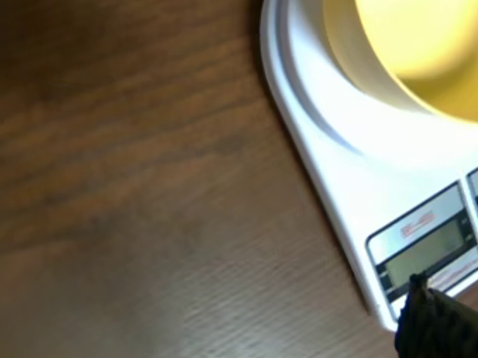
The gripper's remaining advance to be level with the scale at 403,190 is 14.2 cm.
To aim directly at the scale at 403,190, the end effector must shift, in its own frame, down.
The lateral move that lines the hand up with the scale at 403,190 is 11.7 cm to the right.
